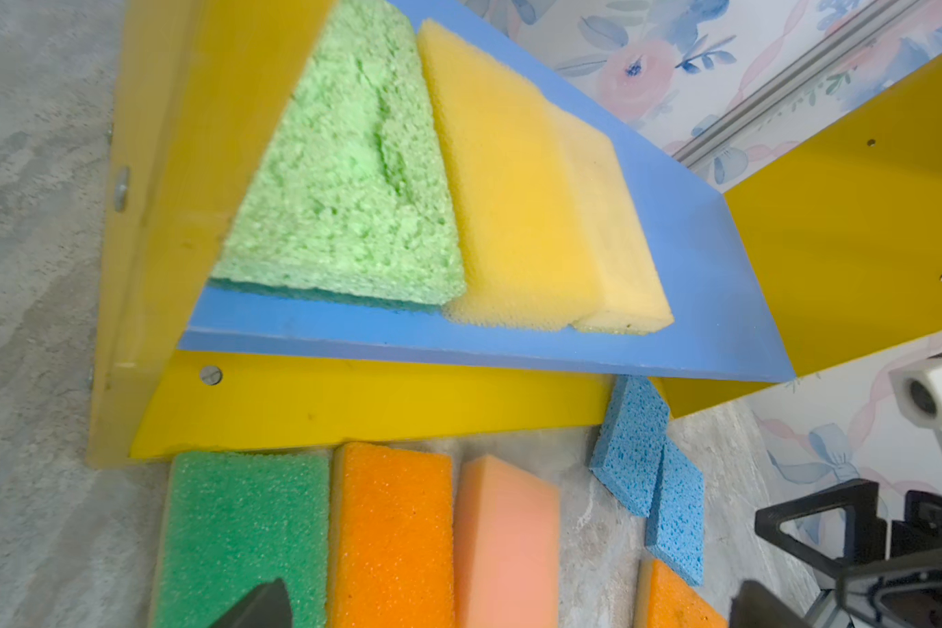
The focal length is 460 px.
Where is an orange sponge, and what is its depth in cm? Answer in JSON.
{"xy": [389, 526], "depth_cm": 25.4}
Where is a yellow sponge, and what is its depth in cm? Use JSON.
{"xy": [530, 270], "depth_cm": 16.8}
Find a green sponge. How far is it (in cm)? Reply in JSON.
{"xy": [344, 224], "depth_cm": 12.8}
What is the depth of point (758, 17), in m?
0.657
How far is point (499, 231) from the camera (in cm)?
16.4
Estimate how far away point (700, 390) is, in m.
0.507
